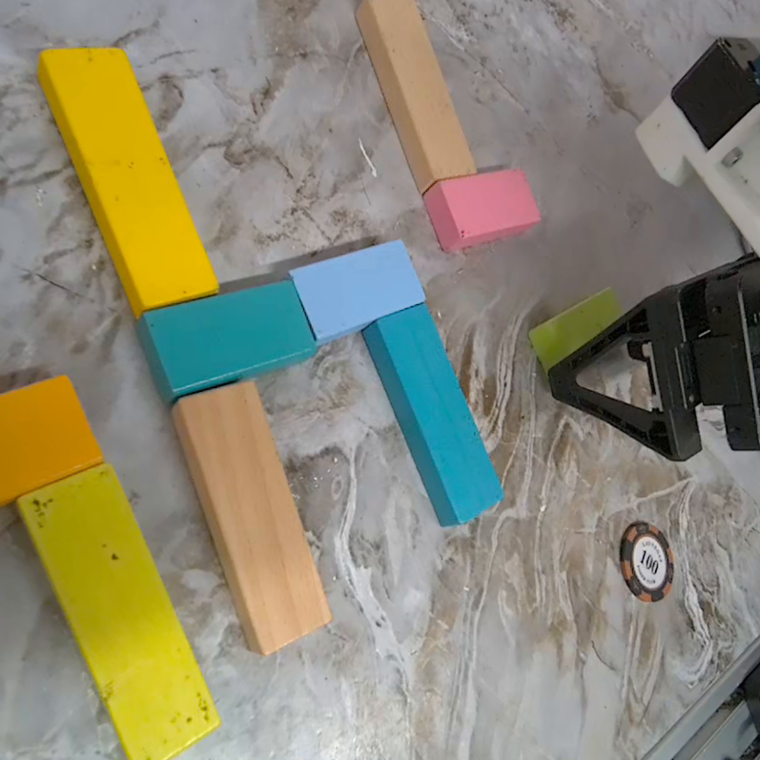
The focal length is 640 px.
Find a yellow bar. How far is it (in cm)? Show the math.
Location: (80, 519)
Opposite edges: (62, 479), (181, 751)
Apparent size = sqrt((181 - 62)^2 + (751 - 479)^2) = 297 px
True size ≈ 8.8 cm
Depth = focal length * true size / apparent size = 640 * 8.8 / 297 = 19.0 cm
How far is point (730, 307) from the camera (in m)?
0.247
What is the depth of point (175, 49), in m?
0.264
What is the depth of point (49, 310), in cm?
22.0
